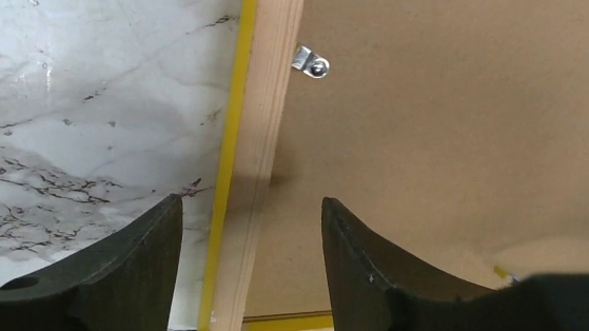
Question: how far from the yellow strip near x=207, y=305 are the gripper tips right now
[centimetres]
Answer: 5.8 cm

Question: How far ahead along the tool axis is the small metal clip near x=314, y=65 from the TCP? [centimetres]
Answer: 4.2 cm

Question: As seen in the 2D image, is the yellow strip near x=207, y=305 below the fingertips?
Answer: yes

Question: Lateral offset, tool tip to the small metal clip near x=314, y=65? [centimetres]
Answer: 2.3 cm right

